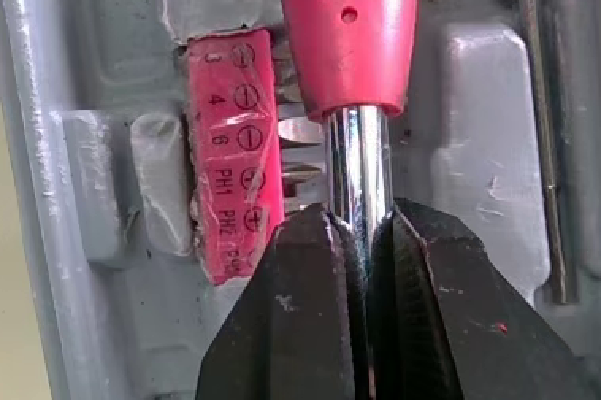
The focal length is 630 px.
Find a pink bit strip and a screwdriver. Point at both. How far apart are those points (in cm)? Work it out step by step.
Pink bit strip: at (229, 175), depth ≈ 11.9 cm
Screwdriver: at (530, 30), depth ≈ 11.7 cm
Gap in the image plane ≈ 6.3 cm
Depth gap = 11.9 − 11.7 = 0.2 cm
Total distance = √(gap in the image plane² + depth gap²) = √(6.3² + 0.2²) = 6.3 cm
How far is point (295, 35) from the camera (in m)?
0.099
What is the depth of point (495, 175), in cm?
11.6
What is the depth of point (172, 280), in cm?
12.9
